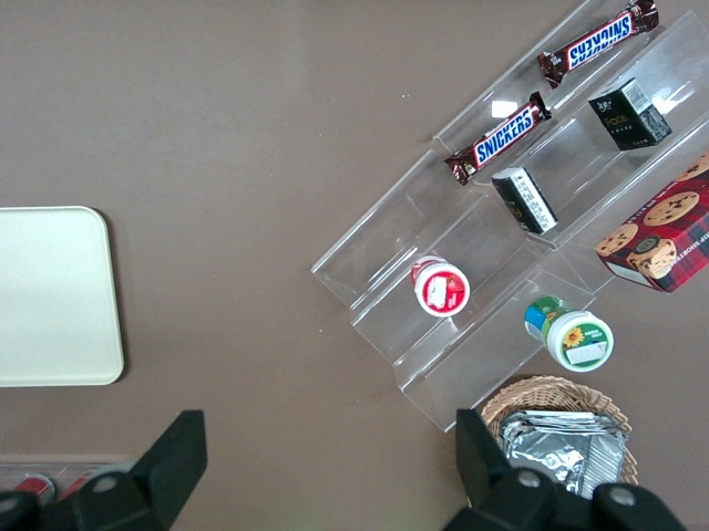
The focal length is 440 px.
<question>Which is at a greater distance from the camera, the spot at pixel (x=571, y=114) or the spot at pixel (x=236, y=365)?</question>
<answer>The spot at pixel (x=236, y=365)</answer>
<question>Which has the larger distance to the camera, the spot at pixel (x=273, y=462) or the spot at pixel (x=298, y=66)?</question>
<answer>The spot at pixel (x=273, y=462)</answer>
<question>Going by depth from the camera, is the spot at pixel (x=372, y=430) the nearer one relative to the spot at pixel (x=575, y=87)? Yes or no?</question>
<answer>No</answer>
